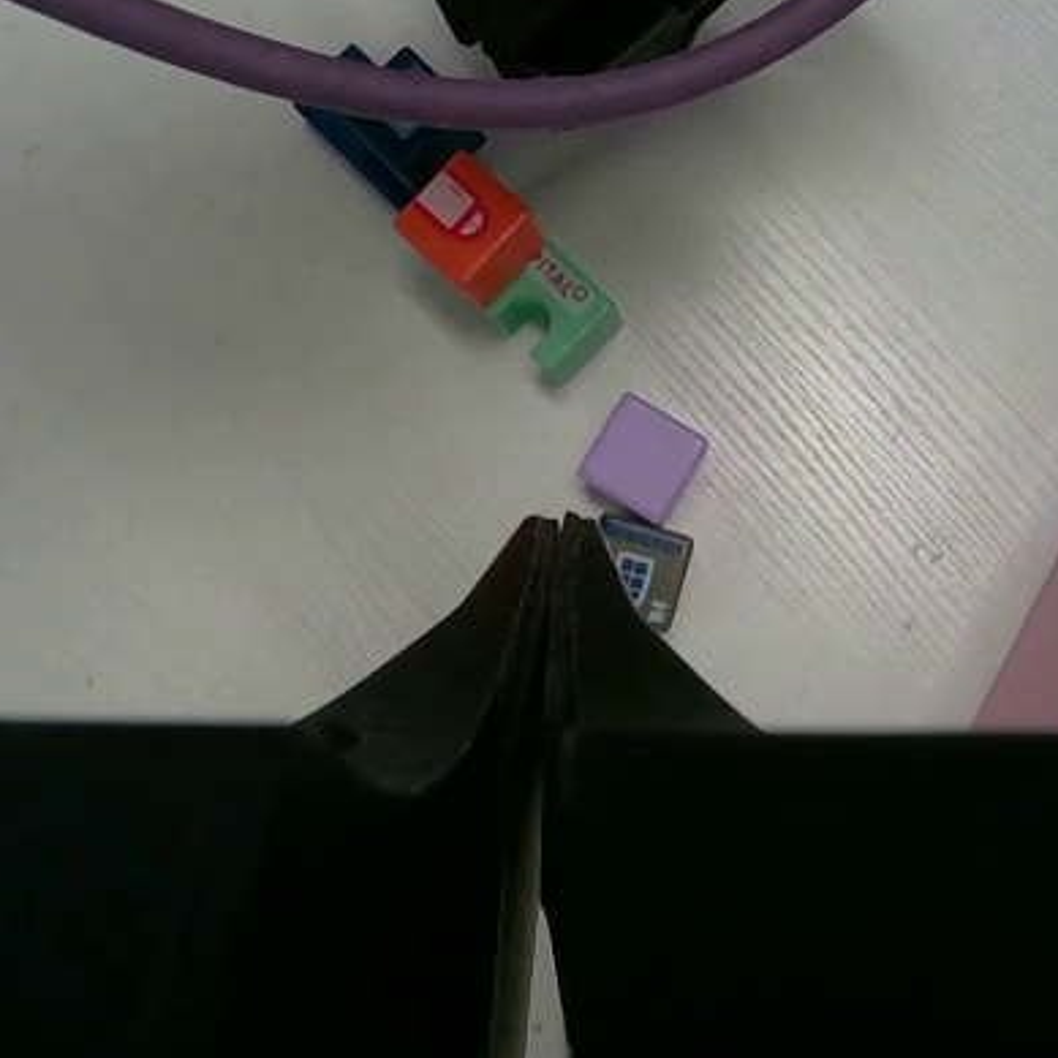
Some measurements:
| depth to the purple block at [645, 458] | 318 mm |
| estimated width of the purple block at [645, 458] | 29 mm |
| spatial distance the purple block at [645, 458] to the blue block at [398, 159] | 117 mm |
